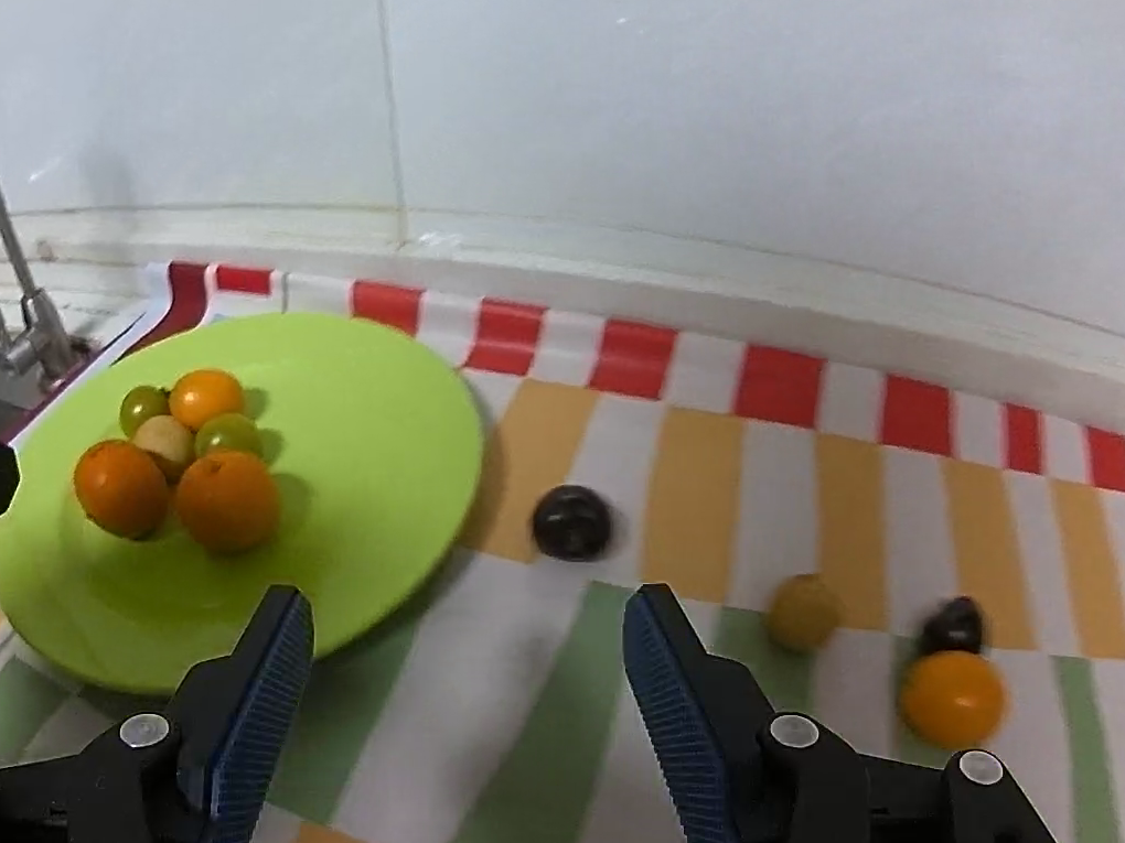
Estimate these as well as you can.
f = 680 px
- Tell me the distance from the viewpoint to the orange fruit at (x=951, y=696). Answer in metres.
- 0.154 metres
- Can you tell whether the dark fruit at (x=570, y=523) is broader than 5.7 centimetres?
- no
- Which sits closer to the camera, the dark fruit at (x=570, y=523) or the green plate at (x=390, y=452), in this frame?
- the dark fruit
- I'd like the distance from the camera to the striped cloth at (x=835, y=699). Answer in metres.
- 0.186 metres
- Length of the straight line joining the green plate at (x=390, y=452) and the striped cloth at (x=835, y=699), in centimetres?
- 19.3 centimetres
